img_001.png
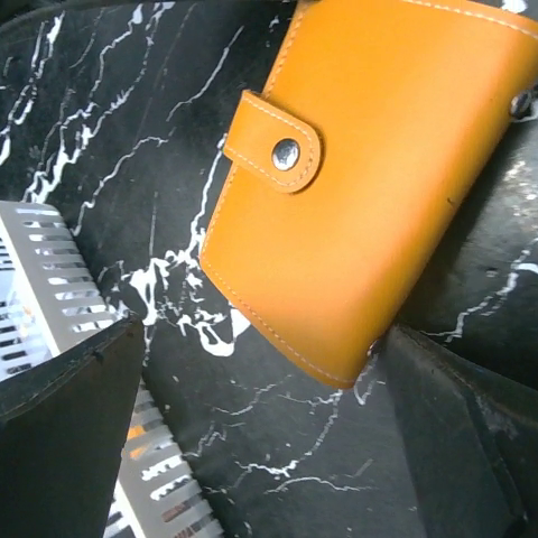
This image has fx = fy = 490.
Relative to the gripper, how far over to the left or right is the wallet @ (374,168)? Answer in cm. 3.0 cm right
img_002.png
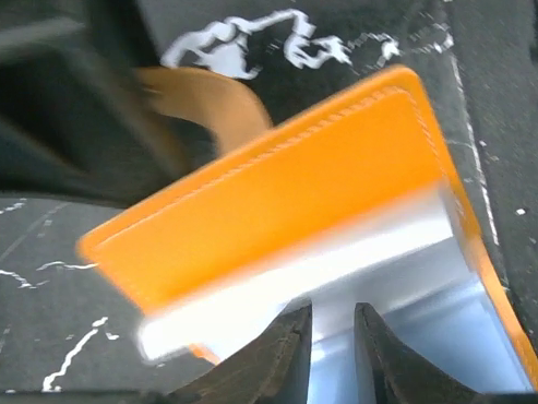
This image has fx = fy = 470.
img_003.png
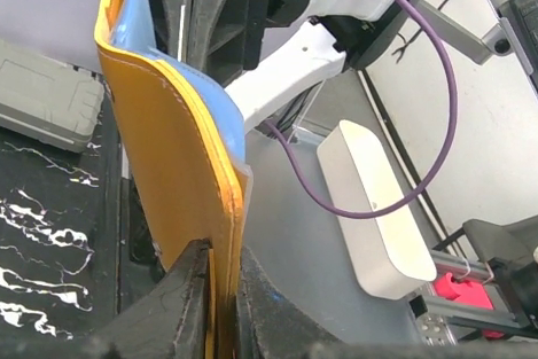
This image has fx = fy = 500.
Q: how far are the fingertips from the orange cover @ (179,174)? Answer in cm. 3.2 cm
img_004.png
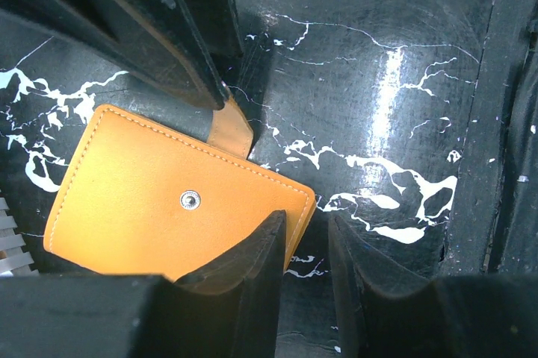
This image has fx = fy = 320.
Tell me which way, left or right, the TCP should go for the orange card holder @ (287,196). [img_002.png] Left
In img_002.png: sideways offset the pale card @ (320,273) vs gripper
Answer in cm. 0.3 cm left
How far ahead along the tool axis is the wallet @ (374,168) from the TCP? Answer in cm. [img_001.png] 2.1 cm
